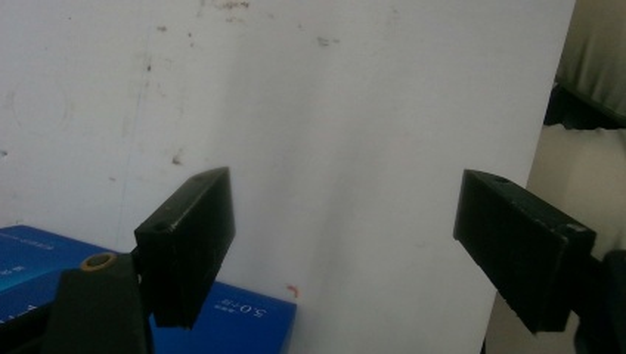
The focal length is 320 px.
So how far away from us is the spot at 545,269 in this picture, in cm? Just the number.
7
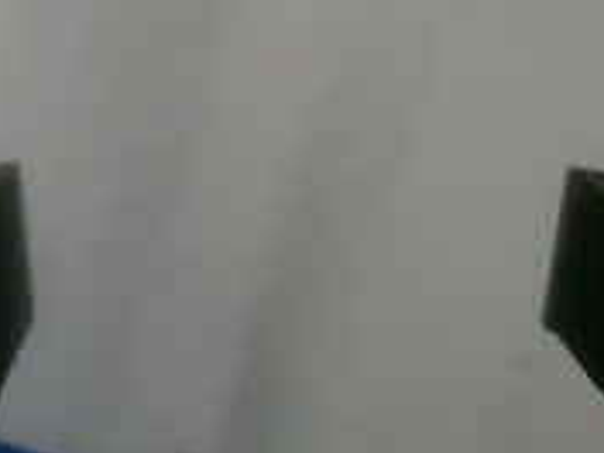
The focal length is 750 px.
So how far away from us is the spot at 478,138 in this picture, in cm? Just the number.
22
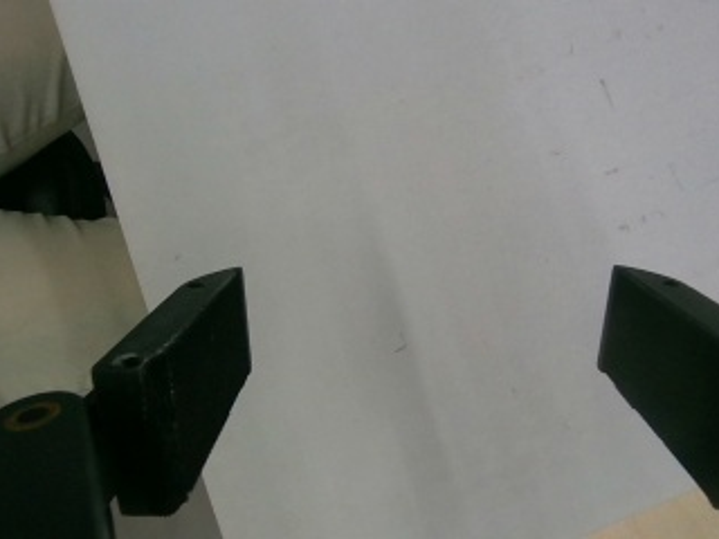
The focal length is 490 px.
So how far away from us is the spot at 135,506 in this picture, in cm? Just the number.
7
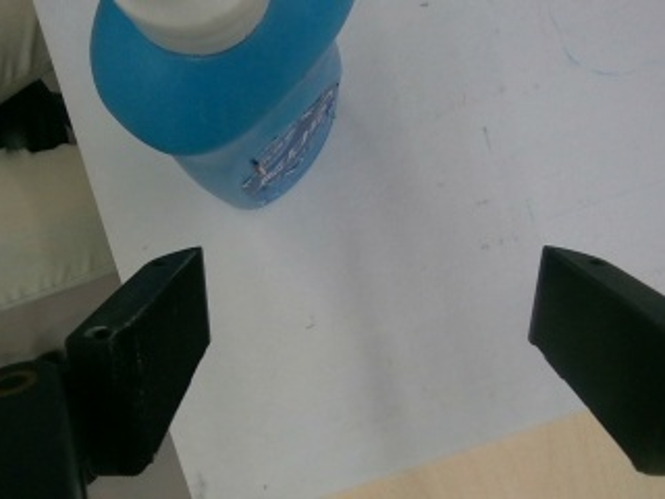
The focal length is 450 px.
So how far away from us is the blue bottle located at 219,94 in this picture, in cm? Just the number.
11
